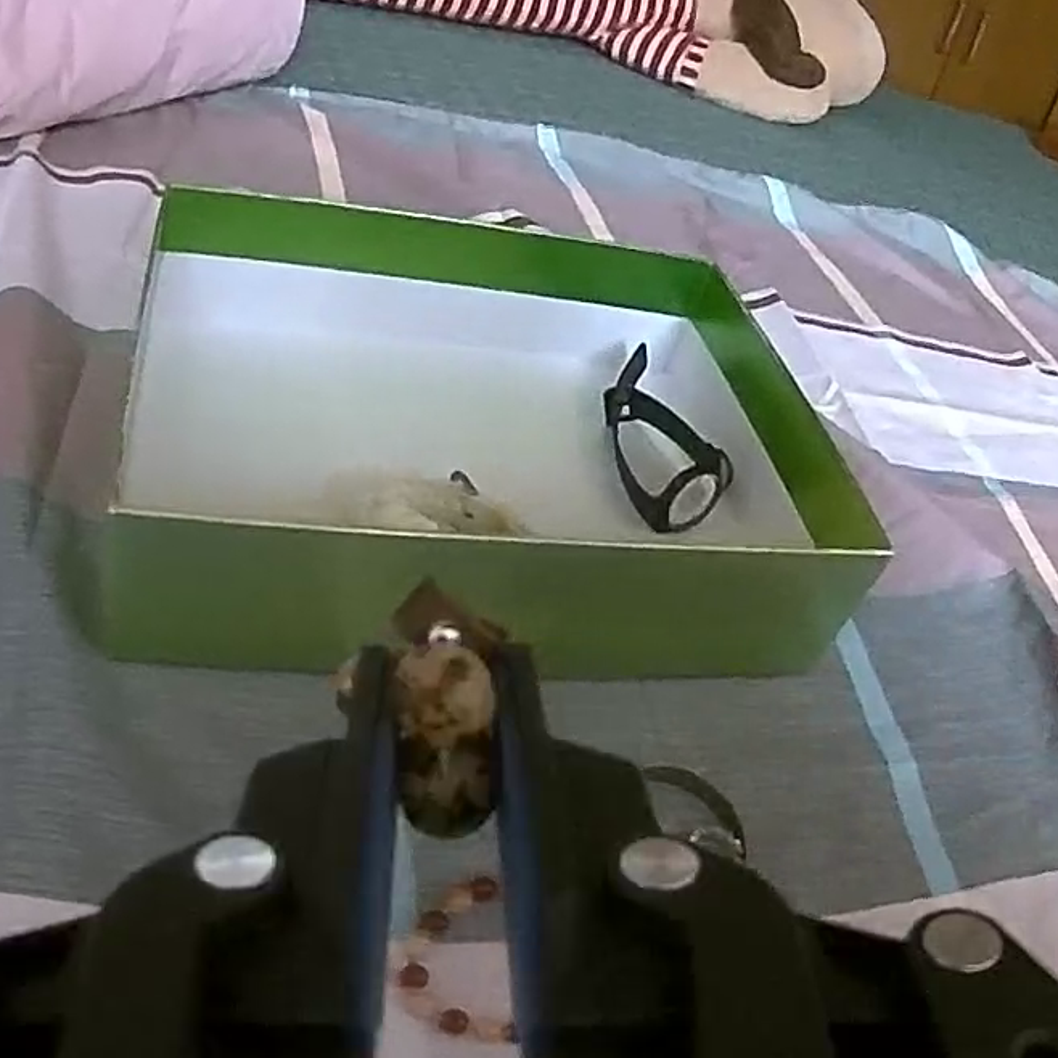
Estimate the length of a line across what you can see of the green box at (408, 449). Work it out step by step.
True size ≈ 30.0 cm
Edge pixels: (126, 419), (865, 499)
Size in the image = √((865 − 126)² + (499 − 419)²) = 743 px
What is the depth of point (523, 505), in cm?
41.5
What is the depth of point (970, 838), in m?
0.323
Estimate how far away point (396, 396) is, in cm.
45.1
